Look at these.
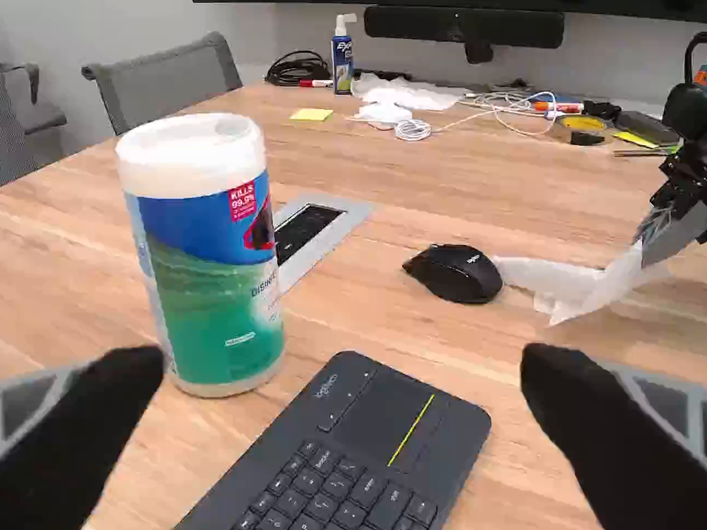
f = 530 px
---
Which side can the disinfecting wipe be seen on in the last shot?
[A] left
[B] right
[A]
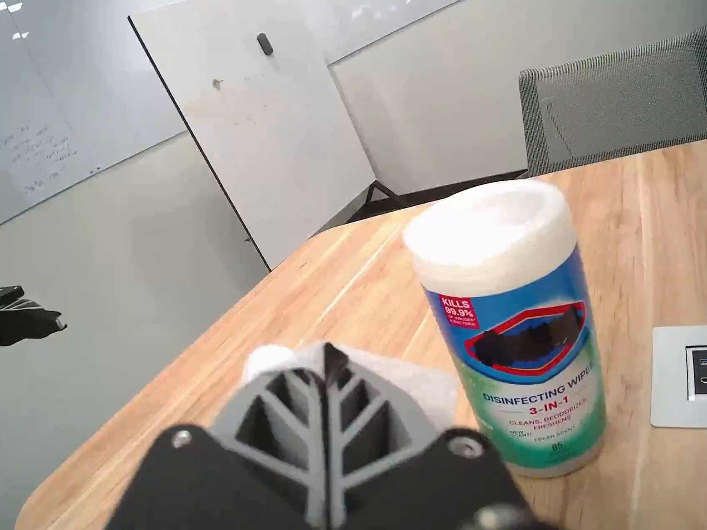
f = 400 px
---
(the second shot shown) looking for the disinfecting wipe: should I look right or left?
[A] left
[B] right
[B]
